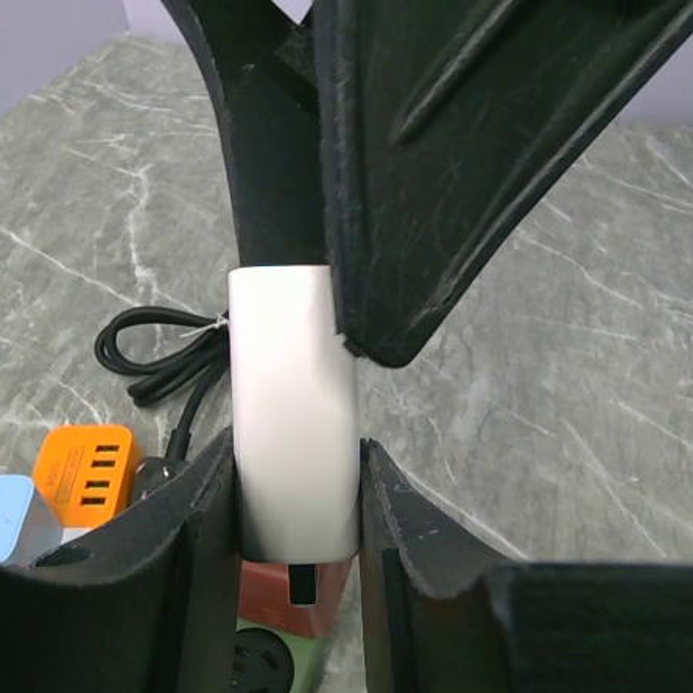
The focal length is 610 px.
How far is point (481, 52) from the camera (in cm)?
9.3
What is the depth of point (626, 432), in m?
0.365
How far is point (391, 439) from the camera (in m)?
0.364
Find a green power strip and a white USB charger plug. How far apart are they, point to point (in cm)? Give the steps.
Green power strip: at (243, 681), depth ≈ 25.3 cm
White USB charger plug: at (291, 421), depth ≈ 11.8 cm
Offset in the image plane ≈ 12.2 cm
Depth offset = 25.3 - 11.8 = 13.5 cm
Total distance = √(offset in the image plane² + depth offset²) = √(12.2² + 13.5²) = 18.2 cm
